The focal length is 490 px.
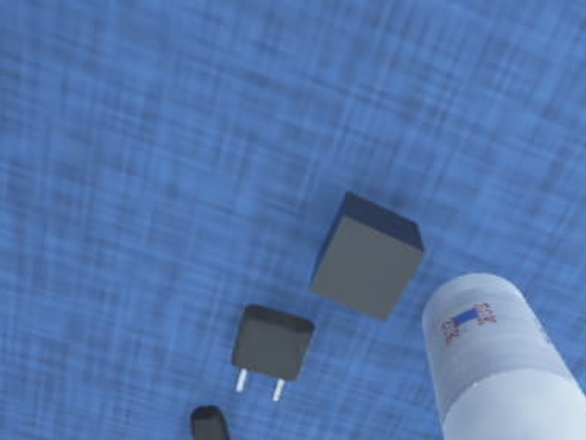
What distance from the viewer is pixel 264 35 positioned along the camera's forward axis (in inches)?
7.91

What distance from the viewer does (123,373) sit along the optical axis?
26.3cm

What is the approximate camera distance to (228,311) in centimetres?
24.3

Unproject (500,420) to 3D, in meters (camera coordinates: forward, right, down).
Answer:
(0.134, 0.062, 0.060)

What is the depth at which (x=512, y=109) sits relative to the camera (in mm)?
194

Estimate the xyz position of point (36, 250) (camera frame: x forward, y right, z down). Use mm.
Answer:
(246, -115, 16)

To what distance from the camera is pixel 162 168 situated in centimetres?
22.4

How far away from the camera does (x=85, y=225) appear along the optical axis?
0.24 meters

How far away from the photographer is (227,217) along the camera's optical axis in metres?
0.23

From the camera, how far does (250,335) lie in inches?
9.01
